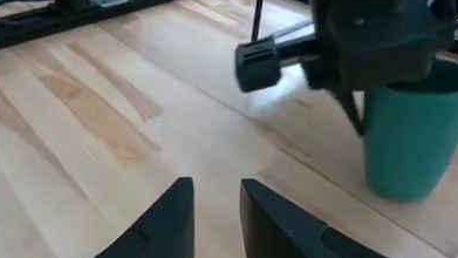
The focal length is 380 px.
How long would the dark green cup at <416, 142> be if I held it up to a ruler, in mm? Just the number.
114
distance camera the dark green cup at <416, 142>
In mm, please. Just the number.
275
